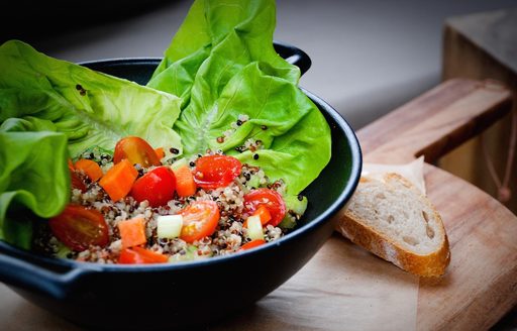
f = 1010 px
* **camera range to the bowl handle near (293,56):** 61.7cm
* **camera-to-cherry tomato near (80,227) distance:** 51.3cm
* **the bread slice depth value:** 61.6cm
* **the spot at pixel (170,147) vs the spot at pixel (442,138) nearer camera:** The spot at pixel (170,147)
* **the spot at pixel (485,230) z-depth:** 62.5cm
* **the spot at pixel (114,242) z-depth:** 51.0cm
